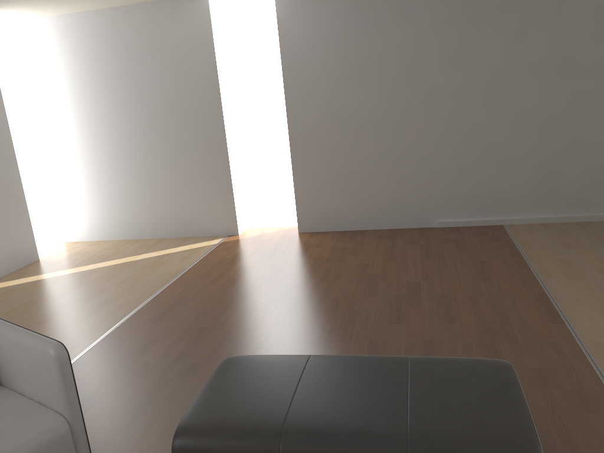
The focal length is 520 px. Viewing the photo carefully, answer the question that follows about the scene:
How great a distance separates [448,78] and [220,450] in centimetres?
433

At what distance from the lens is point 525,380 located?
2.59 meters

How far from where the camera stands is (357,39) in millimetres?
5202

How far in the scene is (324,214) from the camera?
226 inches

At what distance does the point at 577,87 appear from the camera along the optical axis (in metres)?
4.91

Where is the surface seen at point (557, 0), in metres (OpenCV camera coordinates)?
(2.33, -2.06, 4.77)

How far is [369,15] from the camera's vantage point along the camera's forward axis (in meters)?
5.12

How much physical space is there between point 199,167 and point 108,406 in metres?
3.55

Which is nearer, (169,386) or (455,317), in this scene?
(169,386)

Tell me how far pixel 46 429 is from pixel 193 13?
462 centimetres

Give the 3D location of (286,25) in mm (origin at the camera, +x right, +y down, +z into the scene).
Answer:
(-159, -2038, 5308)

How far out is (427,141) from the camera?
5.32 meters

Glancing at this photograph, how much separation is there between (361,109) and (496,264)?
6.95ft

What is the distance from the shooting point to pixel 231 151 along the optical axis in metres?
5.88

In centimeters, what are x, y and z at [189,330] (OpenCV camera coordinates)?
(-77, 71, 357)

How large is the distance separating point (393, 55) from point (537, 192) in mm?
1984

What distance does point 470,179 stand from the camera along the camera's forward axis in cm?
533

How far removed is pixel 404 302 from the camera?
12.0 ft

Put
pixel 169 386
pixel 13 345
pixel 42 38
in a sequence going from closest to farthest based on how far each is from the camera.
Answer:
1. pixel 13 345
2. pixel 169 386
3. pixel 42 38

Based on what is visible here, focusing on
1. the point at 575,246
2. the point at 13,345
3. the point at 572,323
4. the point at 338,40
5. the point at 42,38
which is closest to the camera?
the point at 13,345

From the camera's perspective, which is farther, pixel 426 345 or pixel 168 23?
pixel 168 23

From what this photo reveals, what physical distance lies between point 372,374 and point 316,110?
3.81m

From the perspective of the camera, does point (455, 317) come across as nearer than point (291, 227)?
Yes
